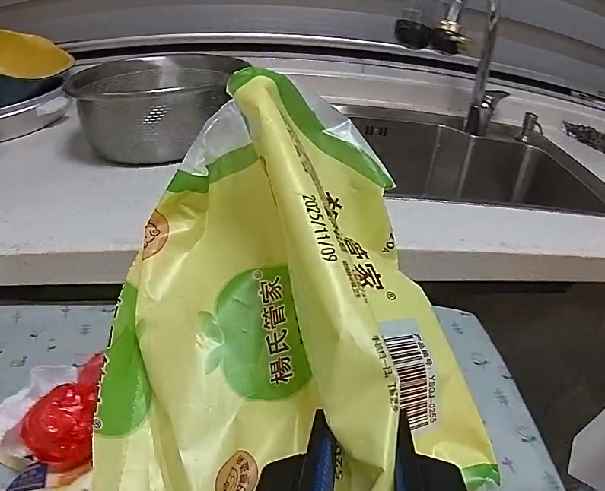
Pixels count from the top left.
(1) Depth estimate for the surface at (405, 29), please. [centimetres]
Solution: About 65.0 cm.
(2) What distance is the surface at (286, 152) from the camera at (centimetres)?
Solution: About 12.7 cm.
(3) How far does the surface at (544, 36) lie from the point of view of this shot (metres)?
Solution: About 0.933 m.
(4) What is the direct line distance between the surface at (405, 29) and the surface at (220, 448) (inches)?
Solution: About 26.6 in.
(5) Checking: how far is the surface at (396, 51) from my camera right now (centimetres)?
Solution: About 94.2 cm.
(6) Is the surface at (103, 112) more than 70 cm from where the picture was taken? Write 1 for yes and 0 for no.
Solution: 0
